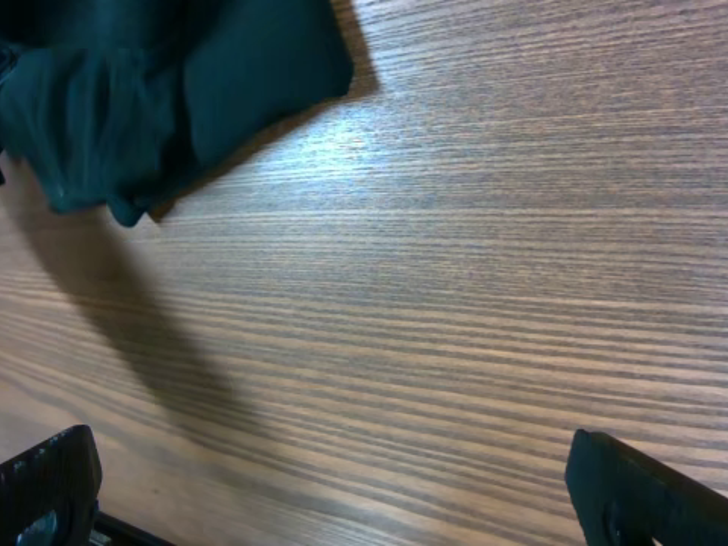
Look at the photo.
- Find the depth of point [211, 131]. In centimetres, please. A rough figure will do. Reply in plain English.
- In this image, the depth of point [211, 131] is roughly 24cm.
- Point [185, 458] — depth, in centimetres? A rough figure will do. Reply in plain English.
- The range from the camera to point [185, 458] is 35cm.
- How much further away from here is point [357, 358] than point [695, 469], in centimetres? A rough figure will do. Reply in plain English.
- Taking point [695, 469] as the reference, point [357, 358] is farther away by 6cm.
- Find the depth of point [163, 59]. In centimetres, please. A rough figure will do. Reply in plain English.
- In camera coordinates, point [163, 59] has a depth of 25cm.
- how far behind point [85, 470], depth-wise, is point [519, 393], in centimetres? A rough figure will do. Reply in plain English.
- From the camera, point [519, 393] is more distant than point [85, 470] by 13cm.
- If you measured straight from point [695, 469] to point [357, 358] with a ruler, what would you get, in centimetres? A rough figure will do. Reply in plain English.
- The estimated distance from point [357, 358] to point [695, 469] is 15cm.
